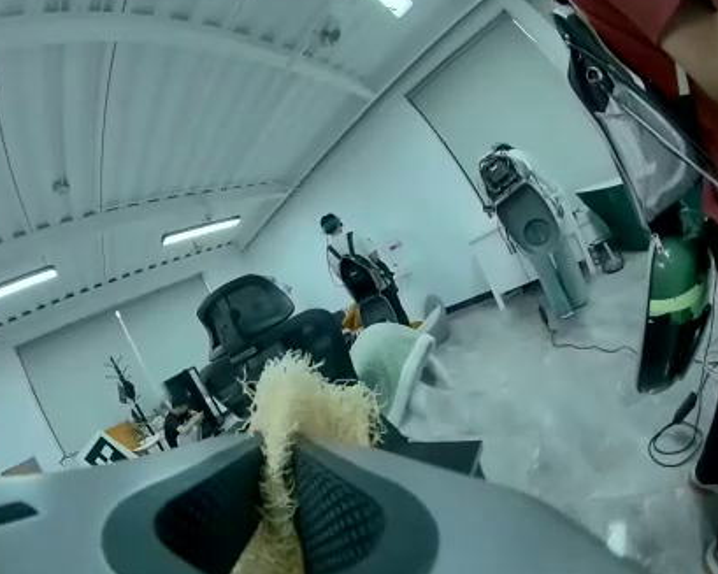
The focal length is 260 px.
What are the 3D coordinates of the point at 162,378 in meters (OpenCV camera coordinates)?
(-2.918, 1.404, 3.132)

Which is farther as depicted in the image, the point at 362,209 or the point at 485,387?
the point at 362,209

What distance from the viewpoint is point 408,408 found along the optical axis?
0.909 meters

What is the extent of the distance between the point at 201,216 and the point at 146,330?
6.576 feet

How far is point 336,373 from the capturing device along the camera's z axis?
0.734 meters

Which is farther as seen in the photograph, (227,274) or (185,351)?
(227,274)

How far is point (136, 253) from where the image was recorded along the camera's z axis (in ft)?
9.466

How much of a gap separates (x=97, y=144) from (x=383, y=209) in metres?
3.102

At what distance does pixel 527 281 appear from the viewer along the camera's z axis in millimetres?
2460

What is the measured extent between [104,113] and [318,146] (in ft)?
8.857

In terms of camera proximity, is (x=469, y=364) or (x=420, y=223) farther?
(x=420, y=223)

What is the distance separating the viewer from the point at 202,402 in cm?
320.8

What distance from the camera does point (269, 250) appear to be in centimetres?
453.0

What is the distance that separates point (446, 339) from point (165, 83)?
3.245m

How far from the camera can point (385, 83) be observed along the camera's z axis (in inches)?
106.96

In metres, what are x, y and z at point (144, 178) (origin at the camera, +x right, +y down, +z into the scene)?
(-1.999, -1.129, 1.935)

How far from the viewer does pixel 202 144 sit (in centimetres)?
214.4
